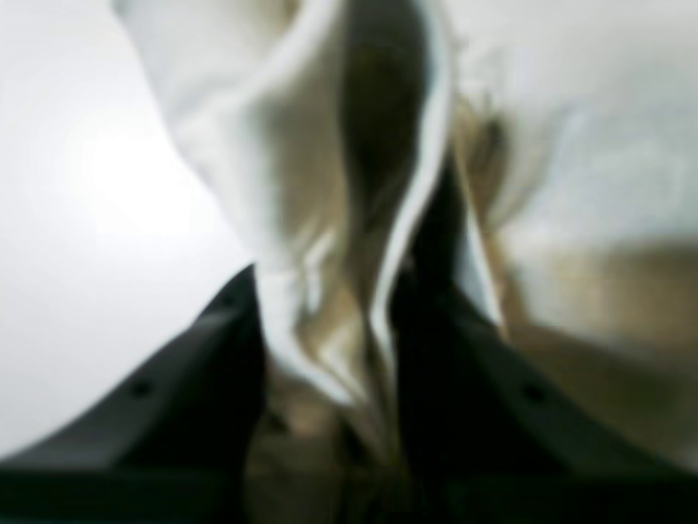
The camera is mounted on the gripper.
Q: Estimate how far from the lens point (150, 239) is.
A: Depth: 119 millimetres.
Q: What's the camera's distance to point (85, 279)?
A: The depth is 121 millimetres.
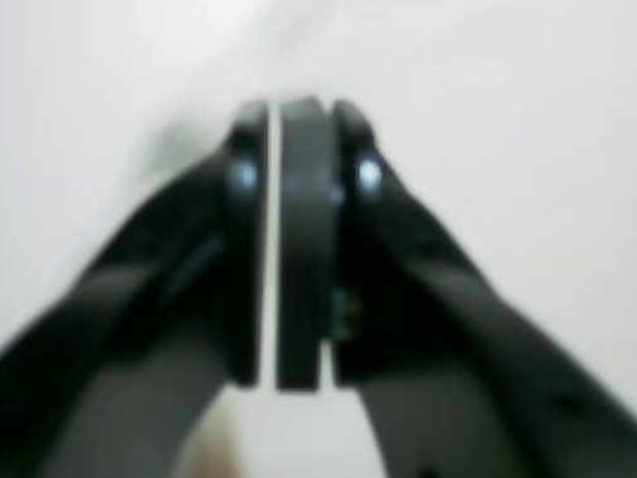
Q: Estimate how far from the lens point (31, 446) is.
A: Depth: 56 millimetres.
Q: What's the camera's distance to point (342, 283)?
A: The depth is 99 millimetres.
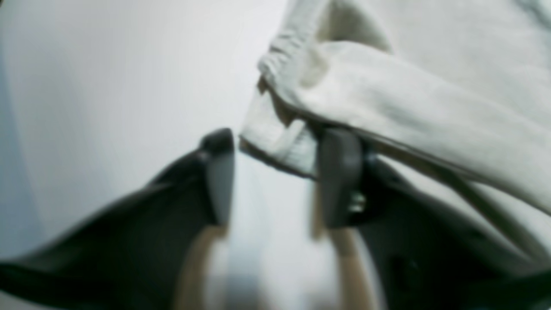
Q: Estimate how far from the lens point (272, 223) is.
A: Depth: 122 millimetres.
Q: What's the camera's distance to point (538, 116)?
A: The depth is 103 millimetres.
